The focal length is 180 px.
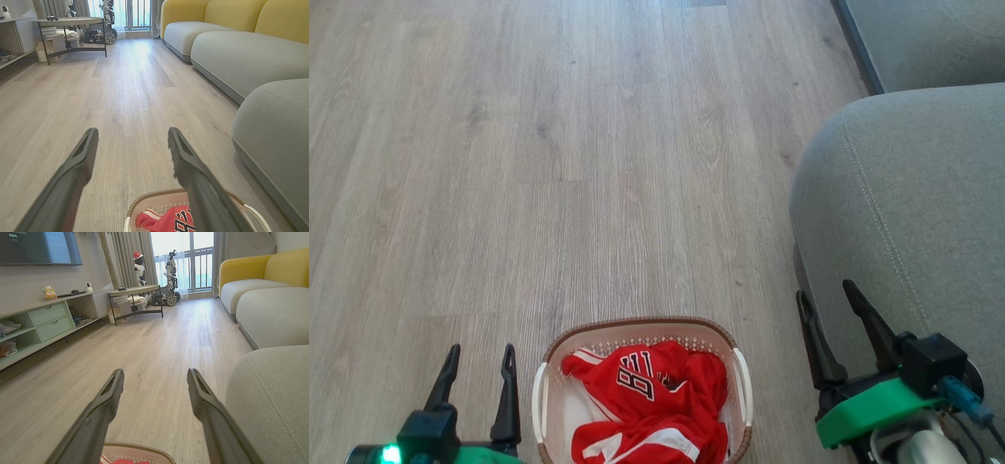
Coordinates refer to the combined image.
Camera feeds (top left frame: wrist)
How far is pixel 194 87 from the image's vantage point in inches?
56.66

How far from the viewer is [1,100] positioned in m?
1.198

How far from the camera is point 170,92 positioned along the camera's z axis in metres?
1.352

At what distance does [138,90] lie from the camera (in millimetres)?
1379

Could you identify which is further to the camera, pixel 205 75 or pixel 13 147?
pixel 205 75

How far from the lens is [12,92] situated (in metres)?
1.316

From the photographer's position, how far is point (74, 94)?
4.264 feet

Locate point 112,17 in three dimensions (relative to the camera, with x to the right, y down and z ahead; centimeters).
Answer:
(-74.1, -175.1, 296.9)

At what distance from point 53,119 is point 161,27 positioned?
248.3 cm

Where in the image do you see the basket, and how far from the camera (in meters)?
(139,207), 0.451 meters

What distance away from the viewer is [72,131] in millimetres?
916

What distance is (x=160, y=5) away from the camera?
10.716ft

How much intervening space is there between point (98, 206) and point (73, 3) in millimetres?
3280

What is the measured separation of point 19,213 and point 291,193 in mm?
818

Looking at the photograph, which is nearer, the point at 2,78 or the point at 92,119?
the point at 92,119

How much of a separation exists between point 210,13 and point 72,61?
2.010 m

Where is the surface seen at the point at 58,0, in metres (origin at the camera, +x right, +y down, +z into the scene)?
(-1.651, -1.995, 2.757)

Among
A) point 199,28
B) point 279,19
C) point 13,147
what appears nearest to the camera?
point 13,147
